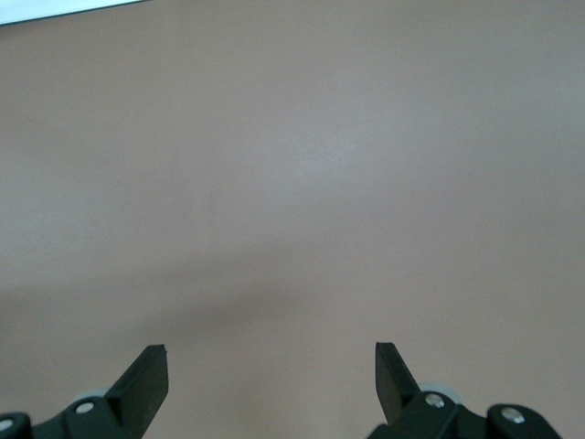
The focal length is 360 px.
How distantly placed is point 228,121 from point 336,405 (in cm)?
56.0

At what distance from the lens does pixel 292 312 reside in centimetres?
64.9

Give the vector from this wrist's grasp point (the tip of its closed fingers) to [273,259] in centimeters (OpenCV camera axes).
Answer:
(-2.7, 1.0, 47.8)

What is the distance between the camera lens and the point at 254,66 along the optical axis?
60.9 cm

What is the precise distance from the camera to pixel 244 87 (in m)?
0.612

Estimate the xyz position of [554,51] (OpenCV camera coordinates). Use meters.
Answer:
(0.458, -0.298, 0.618)

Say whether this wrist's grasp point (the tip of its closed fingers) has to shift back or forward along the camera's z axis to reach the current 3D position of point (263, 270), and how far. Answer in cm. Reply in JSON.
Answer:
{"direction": "forward", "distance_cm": 47.8}

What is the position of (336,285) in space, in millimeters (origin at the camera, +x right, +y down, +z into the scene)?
(77, 119, 648)

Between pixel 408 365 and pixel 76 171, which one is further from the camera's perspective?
pixel 408 365

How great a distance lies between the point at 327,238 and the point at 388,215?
0.383 ft

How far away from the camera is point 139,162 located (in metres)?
0.618

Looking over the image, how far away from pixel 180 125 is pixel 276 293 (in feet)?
1.122

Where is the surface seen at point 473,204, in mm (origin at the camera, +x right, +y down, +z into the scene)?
(325, -30, 639)

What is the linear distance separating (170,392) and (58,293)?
271mm

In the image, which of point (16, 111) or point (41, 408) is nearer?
point (16, 111)

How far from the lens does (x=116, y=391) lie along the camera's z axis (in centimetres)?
11.7

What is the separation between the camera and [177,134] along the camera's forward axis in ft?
2.021

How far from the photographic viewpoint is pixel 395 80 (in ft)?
2.023

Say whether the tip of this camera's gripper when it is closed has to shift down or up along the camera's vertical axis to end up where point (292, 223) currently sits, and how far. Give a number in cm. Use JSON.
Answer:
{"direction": "up", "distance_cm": 5.5}

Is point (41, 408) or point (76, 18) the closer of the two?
point (76, 18)

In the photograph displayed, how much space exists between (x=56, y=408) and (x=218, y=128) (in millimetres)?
592

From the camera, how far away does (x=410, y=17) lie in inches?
23.93

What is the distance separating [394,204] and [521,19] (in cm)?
38.8

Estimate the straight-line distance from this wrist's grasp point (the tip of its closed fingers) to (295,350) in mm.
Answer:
523

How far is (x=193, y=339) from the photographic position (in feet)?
2.119
